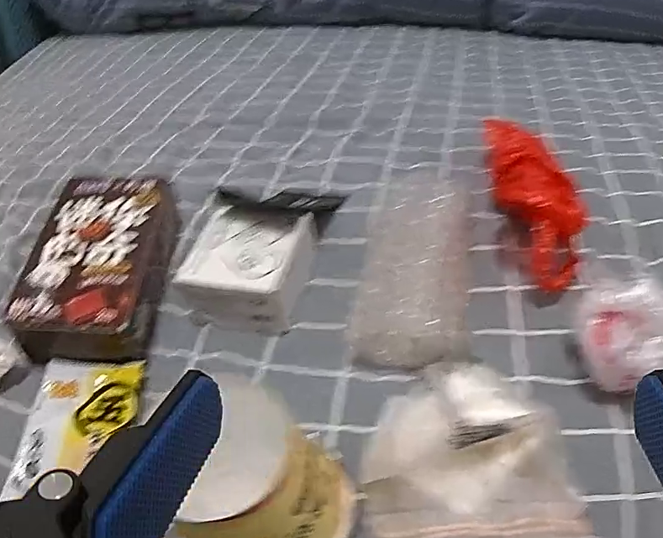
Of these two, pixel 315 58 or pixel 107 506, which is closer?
pixel 107 506

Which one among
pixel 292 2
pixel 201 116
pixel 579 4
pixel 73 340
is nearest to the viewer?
pixel 73 340

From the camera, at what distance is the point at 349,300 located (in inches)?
13.14

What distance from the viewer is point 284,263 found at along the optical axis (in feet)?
1.031

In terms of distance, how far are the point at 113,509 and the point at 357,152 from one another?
0.431 metres

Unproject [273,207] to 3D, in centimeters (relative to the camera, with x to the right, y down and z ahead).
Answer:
(-3.9, -4.0, 34.0)

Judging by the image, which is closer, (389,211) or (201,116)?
(389,211)

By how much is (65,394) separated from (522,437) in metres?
0.259

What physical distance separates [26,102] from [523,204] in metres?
0.814

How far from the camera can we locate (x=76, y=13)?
0.945 metres

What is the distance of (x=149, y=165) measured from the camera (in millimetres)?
492

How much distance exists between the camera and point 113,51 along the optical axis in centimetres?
88.1

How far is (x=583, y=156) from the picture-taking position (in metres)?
0.435

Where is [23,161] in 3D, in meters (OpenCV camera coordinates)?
(-0.388, -0.122, 0.550)

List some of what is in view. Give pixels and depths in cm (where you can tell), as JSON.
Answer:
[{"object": "cup", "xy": [269, 504], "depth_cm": 16.9}, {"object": "clear plastic bag", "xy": [478, 486]}, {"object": "small pink-white bag", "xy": [626, 331], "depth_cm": 23.1}]

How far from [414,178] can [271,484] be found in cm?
24.8

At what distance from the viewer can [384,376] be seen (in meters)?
0.283

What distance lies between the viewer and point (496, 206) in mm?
382
